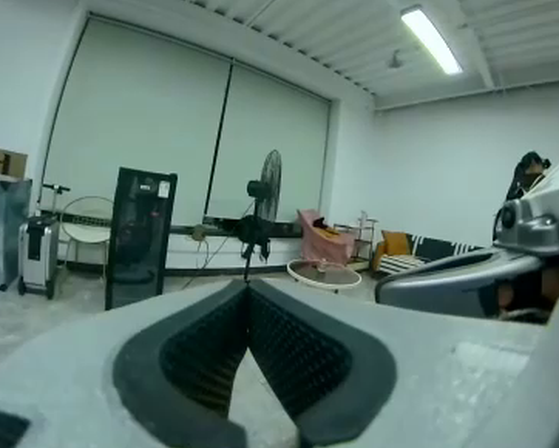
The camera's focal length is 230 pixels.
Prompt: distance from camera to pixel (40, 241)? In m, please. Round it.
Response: 1.1 metres

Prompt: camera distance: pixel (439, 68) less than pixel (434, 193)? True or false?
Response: true

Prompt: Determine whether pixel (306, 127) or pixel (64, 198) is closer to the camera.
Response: pixel (64, 198)

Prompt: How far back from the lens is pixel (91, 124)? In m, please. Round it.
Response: 1.7 metres

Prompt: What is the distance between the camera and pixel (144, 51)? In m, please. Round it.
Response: 1.8 metres

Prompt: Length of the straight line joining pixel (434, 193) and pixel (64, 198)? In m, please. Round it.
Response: 4.7 metres

